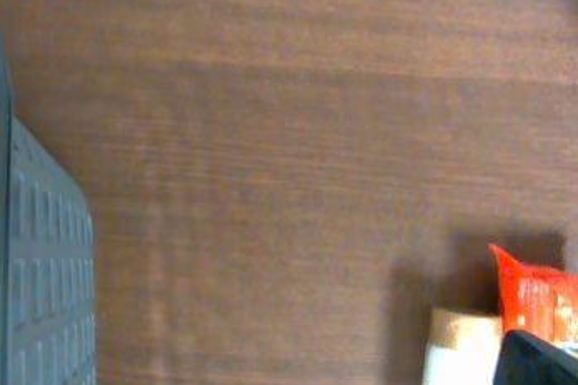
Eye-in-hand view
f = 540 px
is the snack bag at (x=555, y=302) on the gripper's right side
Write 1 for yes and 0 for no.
1
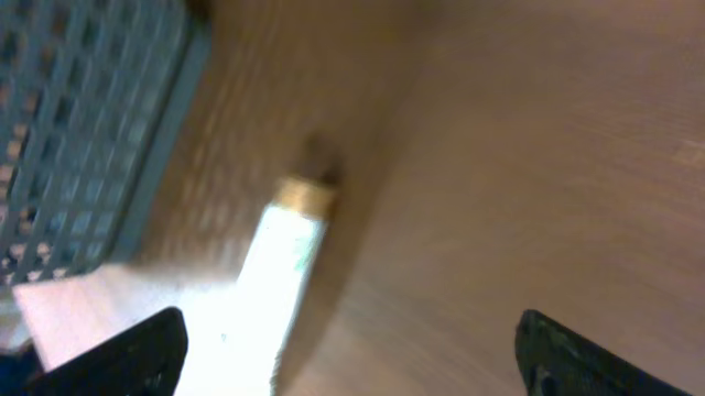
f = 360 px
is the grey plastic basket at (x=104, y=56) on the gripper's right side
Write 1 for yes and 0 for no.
0
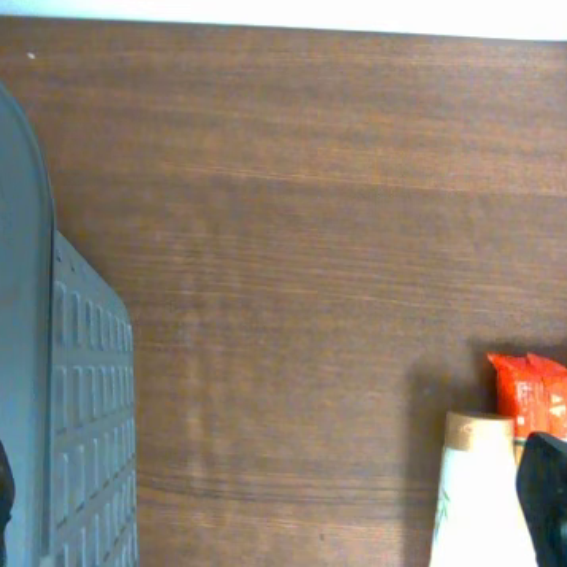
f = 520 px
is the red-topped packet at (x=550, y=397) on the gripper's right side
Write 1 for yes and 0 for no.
1
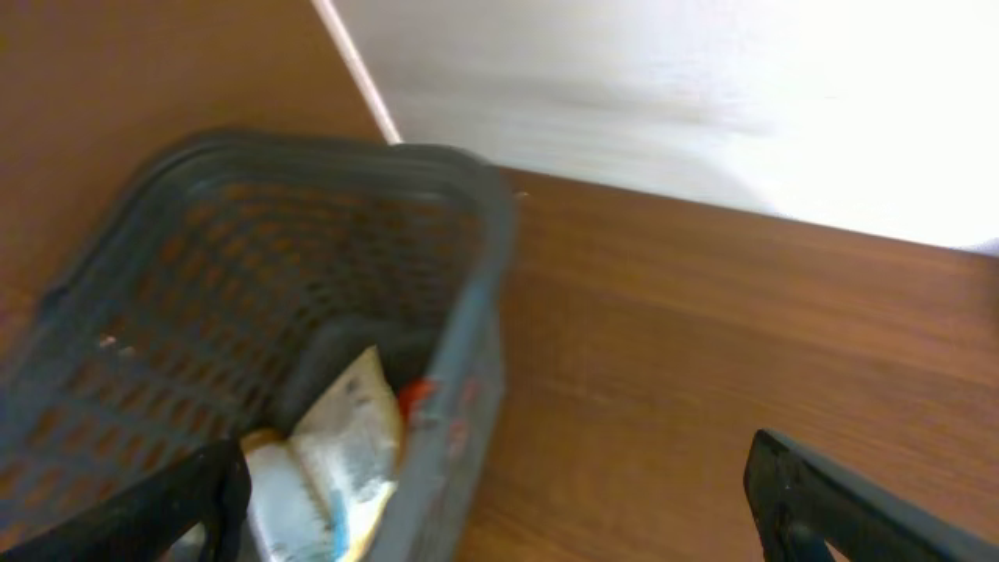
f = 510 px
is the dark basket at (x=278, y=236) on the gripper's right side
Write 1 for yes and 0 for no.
0
